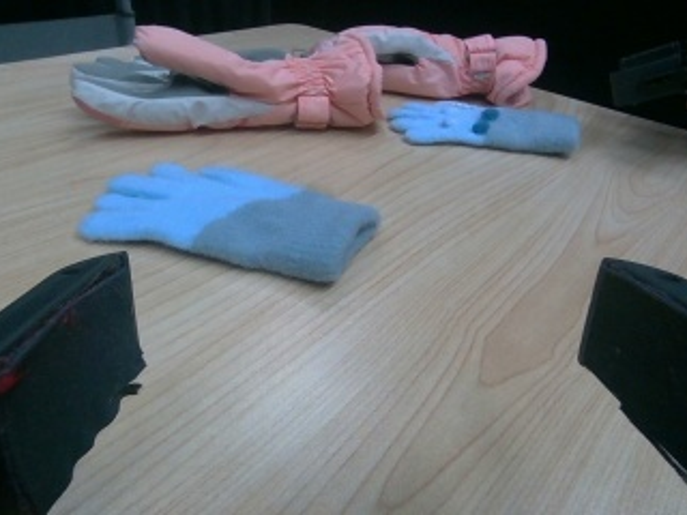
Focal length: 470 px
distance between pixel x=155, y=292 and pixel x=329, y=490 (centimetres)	10.3
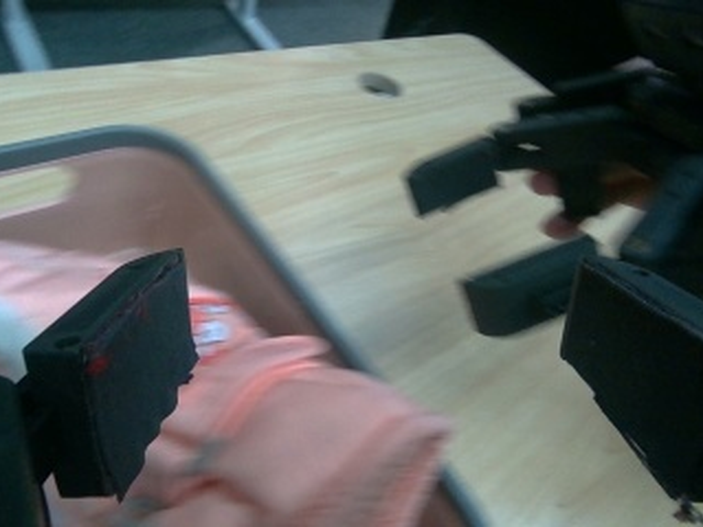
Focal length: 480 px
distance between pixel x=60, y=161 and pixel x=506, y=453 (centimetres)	29.1
